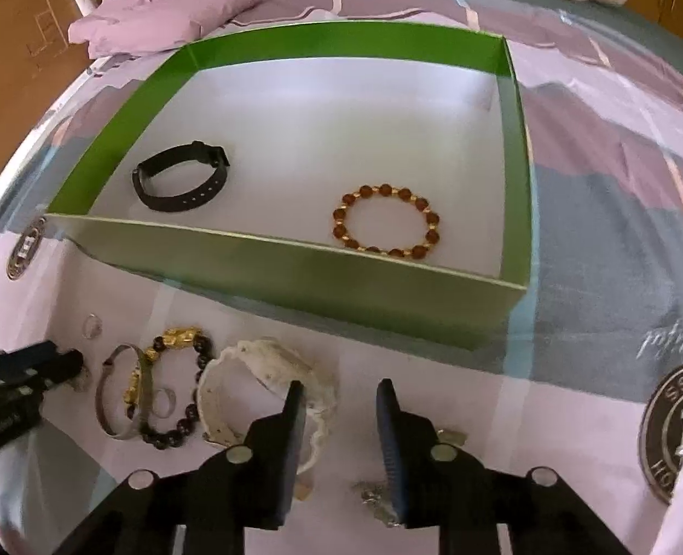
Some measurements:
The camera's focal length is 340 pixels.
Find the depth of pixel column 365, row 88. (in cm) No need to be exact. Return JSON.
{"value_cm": 25}
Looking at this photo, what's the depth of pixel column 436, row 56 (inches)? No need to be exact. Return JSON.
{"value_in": 8}
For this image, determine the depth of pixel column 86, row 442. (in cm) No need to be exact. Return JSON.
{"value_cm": 16}
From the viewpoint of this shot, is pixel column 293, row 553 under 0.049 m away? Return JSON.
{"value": false}
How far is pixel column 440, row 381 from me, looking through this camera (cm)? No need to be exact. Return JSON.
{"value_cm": 15}
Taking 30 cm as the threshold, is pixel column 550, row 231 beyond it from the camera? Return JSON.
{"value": false}
